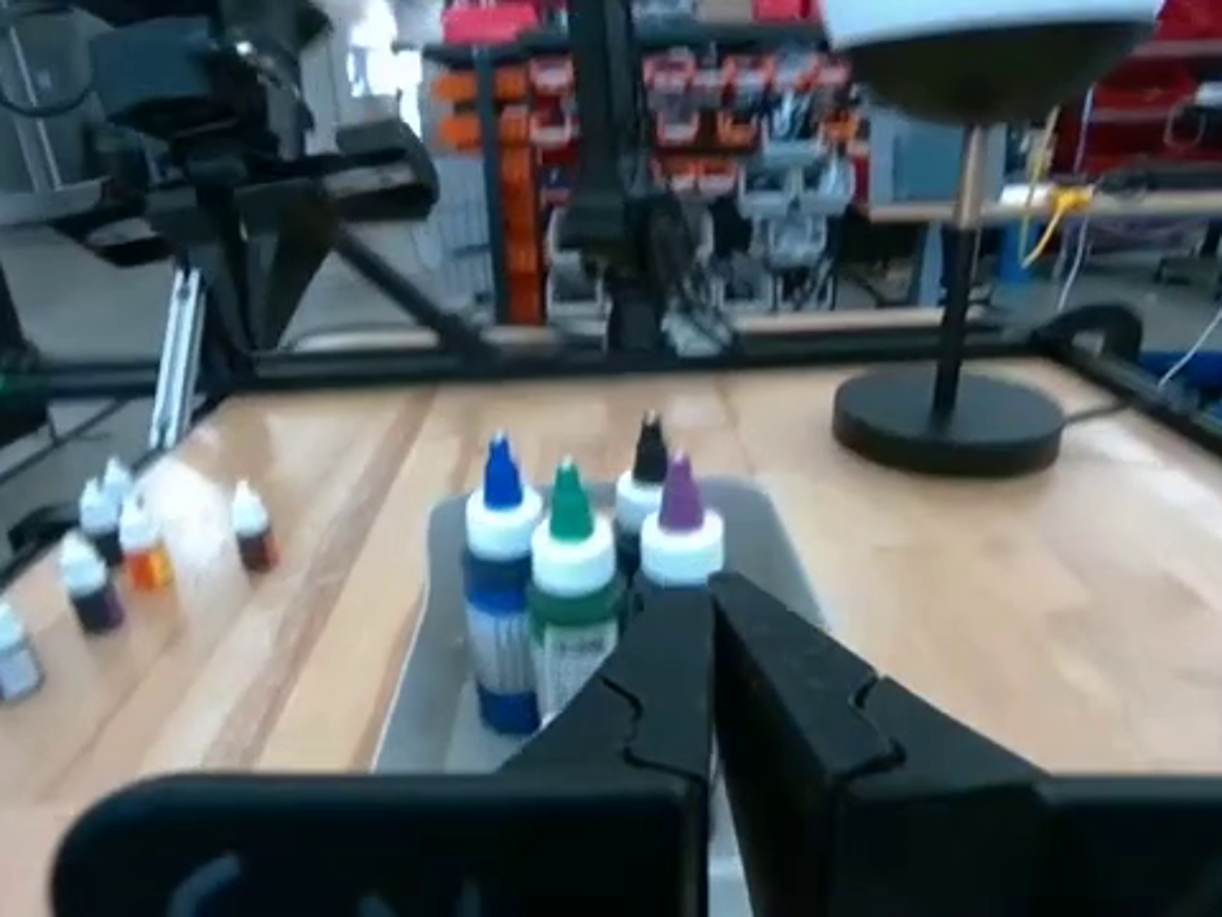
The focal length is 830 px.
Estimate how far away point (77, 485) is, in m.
2.489
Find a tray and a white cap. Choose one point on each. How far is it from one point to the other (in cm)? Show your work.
Tray: pixel (434, 734), depth ≈ 29.7 cm
White cap: pixel (82, 569), depth ≈ 38.6 cm
Gap in the image plane ≈ 19.3 cm
Depth gap = 38.6 - 29.7 = 8.9 cm
Distance = √(gap in the image plane² + depth gap²) = √(19.3² + 8.9²) = 21.3 cm
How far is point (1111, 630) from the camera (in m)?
0.372
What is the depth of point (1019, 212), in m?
2.058
